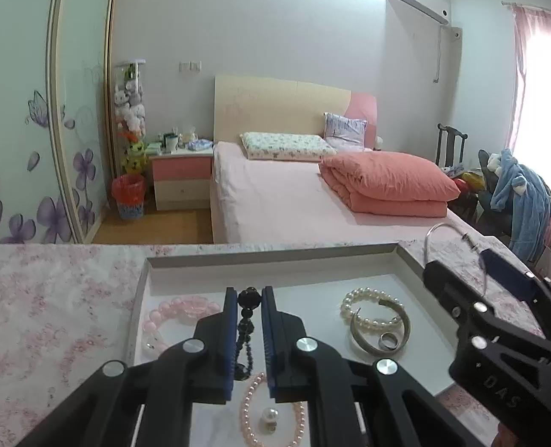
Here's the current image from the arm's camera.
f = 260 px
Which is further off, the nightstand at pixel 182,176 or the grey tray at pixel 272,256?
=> the nightstand
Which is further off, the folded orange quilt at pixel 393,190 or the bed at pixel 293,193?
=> the bed
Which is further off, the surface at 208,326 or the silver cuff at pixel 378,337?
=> the silver cuff at pixel 378,337
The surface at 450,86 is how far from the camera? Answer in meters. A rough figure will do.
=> roughly 2.28 m
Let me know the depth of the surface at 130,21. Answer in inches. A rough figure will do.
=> roughly 53 in
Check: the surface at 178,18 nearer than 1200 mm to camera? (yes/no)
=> no
